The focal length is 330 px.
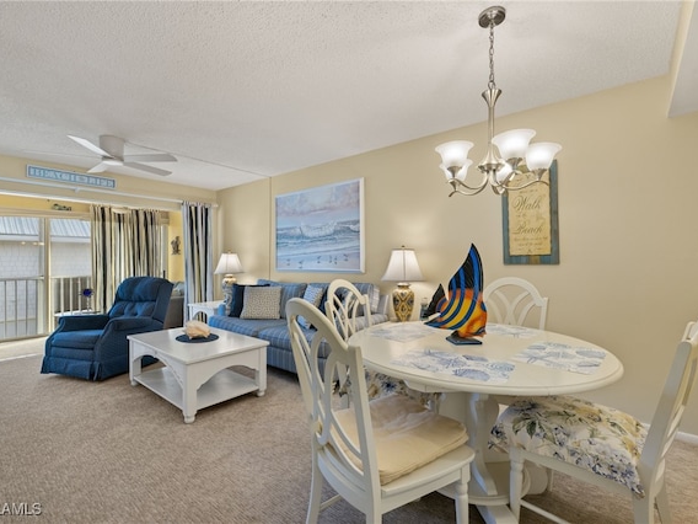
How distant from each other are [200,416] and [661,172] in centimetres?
353

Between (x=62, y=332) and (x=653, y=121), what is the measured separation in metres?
5.19

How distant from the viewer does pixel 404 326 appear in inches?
81.3

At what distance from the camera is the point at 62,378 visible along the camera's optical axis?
3229 millimetres

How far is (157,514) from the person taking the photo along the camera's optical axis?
1.50 metres

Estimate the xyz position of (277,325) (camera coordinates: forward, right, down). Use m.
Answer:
(3.51, -0.75, 0.67)

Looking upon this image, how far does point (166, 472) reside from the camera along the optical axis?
1.79 meters

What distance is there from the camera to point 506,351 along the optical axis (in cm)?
149

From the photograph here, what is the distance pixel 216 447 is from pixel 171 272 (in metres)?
5.24

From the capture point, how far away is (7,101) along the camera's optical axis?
8.07 ft

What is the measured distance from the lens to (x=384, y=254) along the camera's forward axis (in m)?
3.56

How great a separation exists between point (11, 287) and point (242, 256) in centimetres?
331

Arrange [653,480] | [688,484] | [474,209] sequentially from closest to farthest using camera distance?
[653,480], [688,484], [474,209]

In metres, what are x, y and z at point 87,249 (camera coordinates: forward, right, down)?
(5.55, -4.31, -0.21)

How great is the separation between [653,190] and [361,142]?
7.60ft

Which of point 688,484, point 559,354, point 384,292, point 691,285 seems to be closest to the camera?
point 559,354

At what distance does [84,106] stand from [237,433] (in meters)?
2.66

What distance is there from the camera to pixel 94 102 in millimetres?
2490

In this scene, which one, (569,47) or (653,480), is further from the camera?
(569,47)

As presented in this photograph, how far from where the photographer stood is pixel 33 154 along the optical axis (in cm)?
359

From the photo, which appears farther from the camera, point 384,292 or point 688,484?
point 384,292

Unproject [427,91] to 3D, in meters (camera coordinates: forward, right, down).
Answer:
(2.35, 0.55, -1.19)
